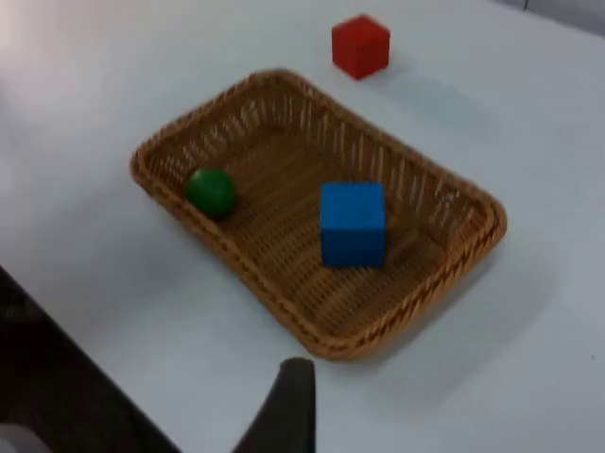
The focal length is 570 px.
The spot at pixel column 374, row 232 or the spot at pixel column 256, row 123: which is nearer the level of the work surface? spot at pixel column 256, row 123
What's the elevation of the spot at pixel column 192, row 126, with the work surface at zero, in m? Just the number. 0.056
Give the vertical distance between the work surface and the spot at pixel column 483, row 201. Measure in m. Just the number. 0.067
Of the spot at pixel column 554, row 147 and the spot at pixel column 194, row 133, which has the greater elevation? spot at pixel column 194, row 133
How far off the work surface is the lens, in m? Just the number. 0.390
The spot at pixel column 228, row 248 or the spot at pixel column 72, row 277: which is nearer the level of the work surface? spot at pixel column 72, row 277
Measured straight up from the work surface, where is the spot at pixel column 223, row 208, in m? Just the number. 0.029
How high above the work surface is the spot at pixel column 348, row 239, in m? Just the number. 0.053
